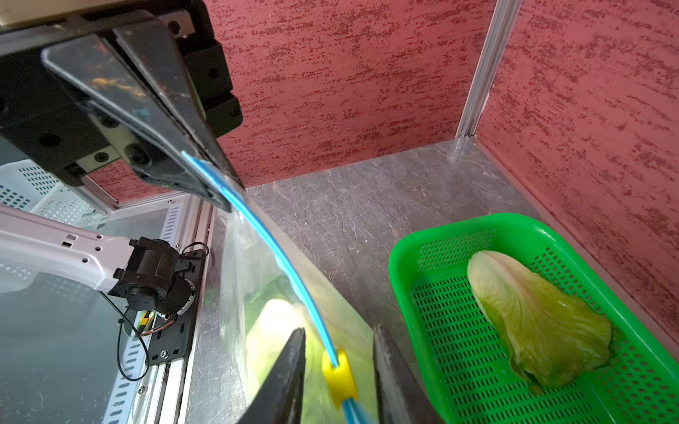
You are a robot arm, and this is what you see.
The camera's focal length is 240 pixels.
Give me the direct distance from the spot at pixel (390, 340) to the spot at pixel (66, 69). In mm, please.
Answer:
That's roughly 147 mm.
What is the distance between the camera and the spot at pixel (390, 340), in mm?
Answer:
84 mm, roughly.
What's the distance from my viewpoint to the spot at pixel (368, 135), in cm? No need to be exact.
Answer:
Estimated at 67 cm.
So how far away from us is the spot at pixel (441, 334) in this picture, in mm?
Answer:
The depth is 380 mm.
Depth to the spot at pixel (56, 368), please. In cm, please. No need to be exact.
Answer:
Depth: 42 cm.
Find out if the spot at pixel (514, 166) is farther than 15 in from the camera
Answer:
Yep.
